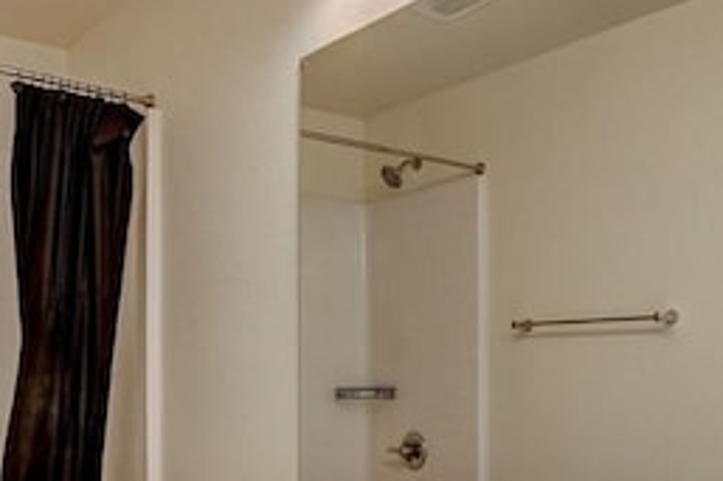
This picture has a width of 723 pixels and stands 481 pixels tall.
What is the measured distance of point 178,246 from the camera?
8.33 feet

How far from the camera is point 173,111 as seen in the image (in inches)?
103

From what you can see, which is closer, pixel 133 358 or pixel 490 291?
pixel 490 291

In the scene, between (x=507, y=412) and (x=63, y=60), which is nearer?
(x=507, y=412)

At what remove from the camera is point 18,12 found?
3050 mm

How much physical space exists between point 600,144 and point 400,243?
0.51 meters

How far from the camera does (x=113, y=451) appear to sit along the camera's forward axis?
8.98 ft

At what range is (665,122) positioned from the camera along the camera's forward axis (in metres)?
1.41

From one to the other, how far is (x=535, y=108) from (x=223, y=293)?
3.55 feet

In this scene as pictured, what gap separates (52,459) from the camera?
2289mm

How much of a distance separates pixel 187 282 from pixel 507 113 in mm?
1213

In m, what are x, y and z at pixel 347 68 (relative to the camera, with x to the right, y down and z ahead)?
(-0.04, -0.38, 1.98)

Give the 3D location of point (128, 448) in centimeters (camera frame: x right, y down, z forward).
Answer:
(-80, 71, 267)

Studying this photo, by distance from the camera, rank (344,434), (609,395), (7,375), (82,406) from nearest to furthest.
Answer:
(609,395), (344,434), (82,406), (7,375)

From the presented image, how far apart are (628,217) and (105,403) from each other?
166cm

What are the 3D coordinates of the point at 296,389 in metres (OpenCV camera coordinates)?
(-0.17, 0.38, 2.02)

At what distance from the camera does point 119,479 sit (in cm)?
270

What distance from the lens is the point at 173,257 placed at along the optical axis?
2.56 meters

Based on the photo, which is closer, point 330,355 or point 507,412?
point 507,412

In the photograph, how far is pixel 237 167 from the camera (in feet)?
7.58

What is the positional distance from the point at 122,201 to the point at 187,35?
54cm

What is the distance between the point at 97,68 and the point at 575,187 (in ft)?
7.21

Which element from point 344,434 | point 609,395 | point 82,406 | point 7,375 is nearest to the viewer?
point 609,395
